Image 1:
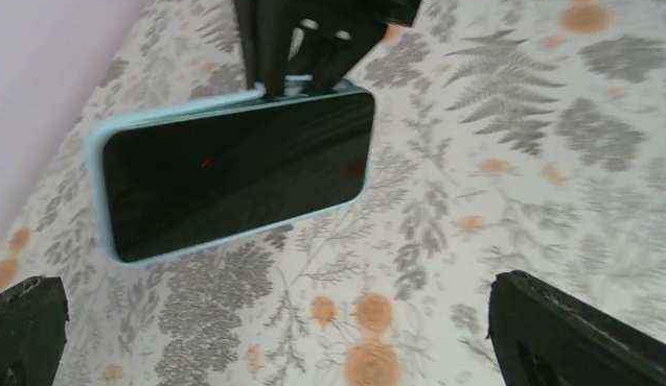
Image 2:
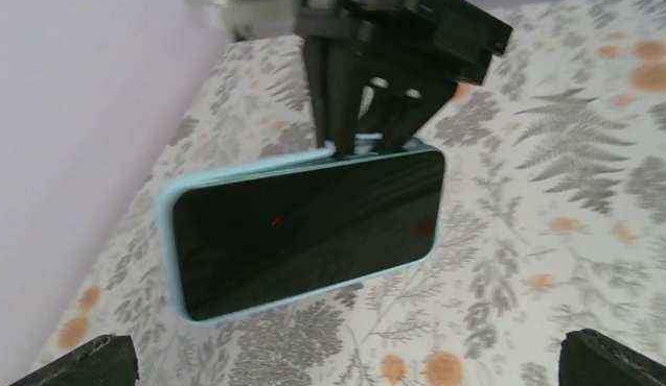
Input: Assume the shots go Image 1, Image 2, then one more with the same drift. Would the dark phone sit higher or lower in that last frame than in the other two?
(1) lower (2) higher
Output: (1)
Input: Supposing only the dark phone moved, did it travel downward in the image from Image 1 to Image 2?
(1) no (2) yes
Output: (2)
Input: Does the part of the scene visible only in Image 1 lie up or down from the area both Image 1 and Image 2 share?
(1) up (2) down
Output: (2)
